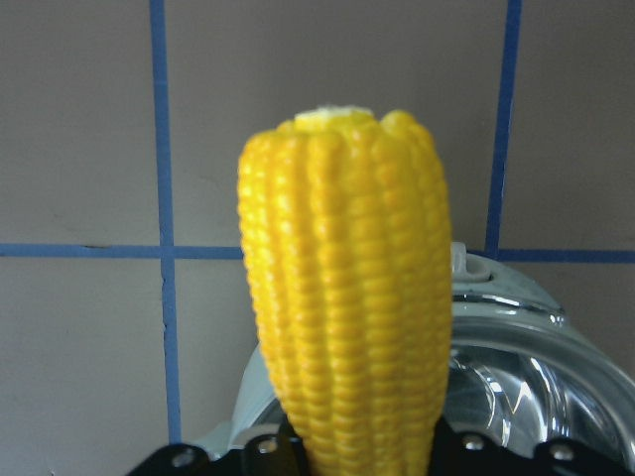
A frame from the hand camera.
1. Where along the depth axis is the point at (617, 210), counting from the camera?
It's roughly 33.7 cm from the lens.
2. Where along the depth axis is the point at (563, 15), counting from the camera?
It's roughly 31.2 cm from the lens.
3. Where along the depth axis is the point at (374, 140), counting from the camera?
It's roughly 9.5 cm from the lens.
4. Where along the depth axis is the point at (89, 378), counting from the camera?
It's roughly 36.0 cm from the lens.
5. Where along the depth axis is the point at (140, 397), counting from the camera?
It's roughly 36.4 cm from the lens.
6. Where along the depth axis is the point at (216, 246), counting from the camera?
It's roughly 34.1 cm from the lens.
